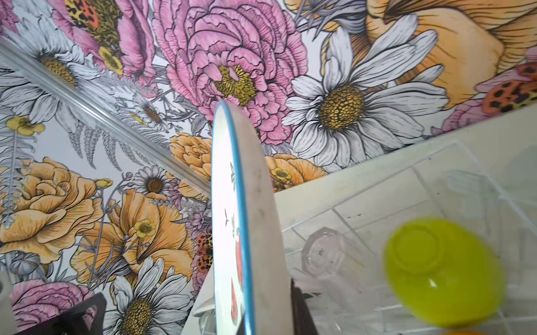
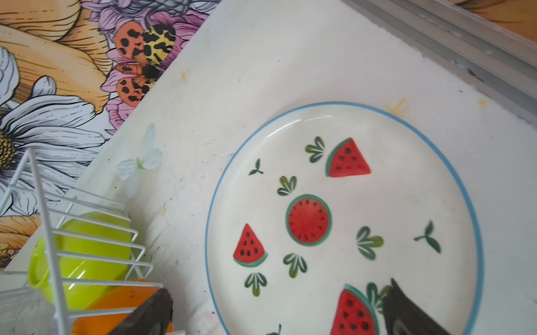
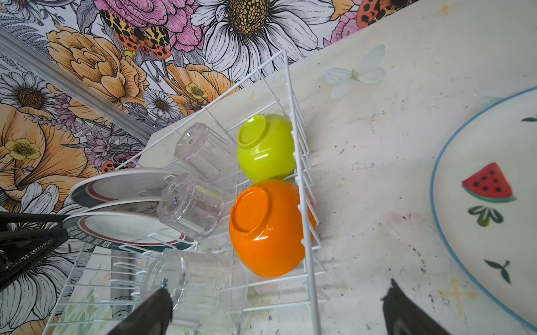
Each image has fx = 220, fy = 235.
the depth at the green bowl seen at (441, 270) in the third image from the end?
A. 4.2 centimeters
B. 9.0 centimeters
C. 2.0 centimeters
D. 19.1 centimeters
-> D
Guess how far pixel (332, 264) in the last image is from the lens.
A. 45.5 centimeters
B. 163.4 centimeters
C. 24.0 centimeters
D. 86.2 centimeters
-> C
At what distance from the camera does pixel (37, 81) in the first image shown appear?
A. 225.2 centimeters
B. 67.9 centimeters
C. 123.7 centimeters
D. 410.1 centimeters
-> B
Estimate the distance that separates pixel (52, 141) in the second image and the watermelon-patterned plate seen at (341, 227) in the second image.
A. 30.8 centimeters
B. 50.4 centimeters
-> B
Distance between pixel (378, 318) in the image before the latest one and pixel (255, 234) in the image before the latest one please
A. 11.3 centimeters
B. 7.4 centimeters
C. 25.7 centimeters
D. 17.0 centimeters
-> A
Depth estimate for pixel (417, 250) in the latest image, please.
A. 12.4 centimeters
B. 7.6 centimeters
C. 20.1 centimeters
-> C
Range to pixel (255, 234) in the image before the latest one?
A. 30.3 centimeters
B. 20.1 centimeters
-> B
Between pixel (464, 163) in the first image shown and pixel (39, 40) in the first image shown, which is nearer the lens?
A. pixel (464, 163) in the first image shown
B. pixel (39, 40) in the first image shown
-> A
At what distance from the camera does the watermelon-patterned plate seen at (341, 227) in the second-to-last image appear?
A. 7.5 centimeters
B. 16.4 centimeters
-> B
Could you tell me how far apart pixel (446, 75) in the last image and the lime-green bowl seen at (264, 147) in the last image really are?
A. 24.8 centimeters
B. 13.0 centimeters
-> A
